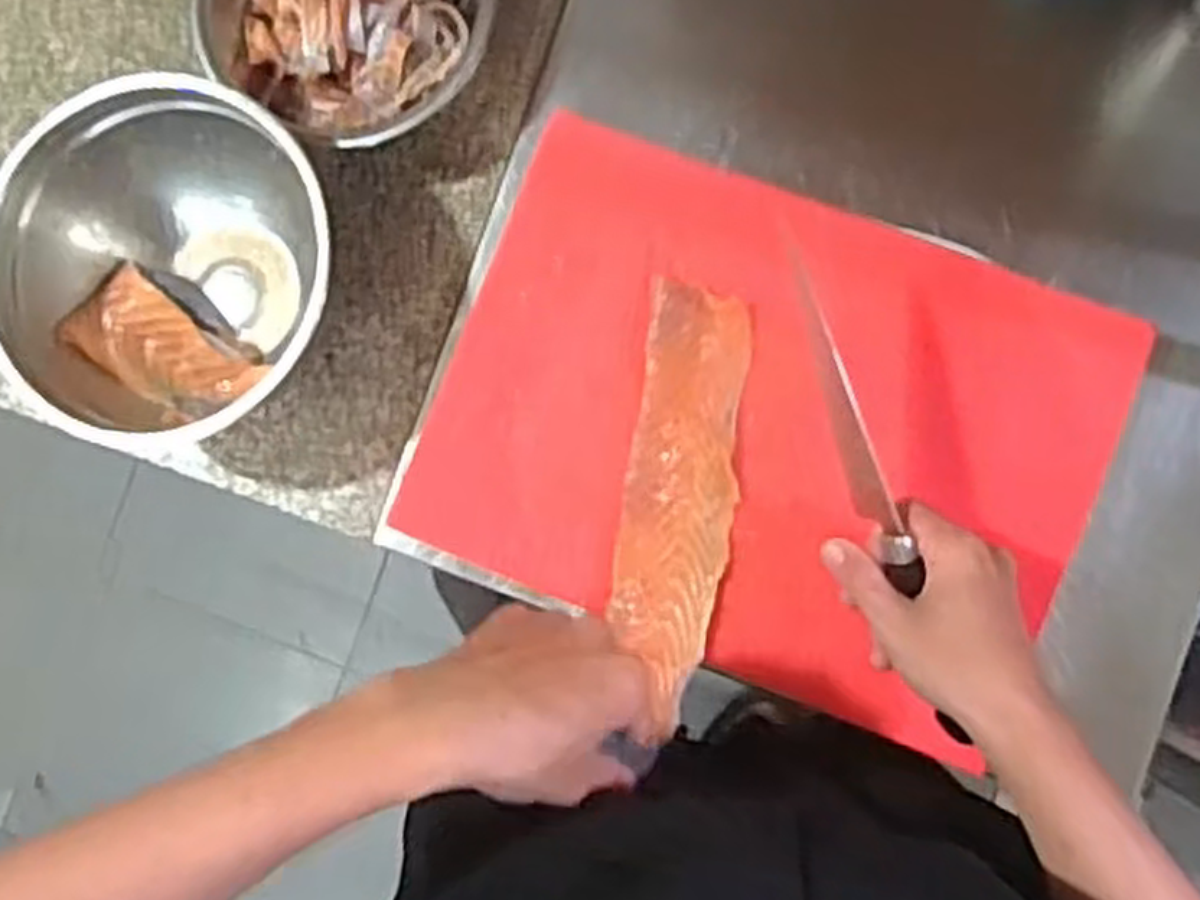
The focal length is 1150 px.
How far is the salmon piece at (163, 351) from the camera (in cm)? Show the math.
Edges: (96, 286), (243, 395)
Actual size ≈ 11.6 cm
Apparent size = √((243 − 96)² + (395 − 286)²) = 183 px
Depth = focal length × actual size ÷ apparent size = 1150 × 11.6 ÷ 183 = 72.9 cm
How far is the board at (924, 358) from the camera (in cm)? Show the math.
Edges: (466, 314), (1075, 551)
Actual size ≈ 38.5 cm
Apparent size = √((1075 − 466)² + (551 − 314)²) = 653 px
Depth = focal length × actual size ÷ apparent size = 1150 × 38.5 ÷ 653 = 67.8 cm
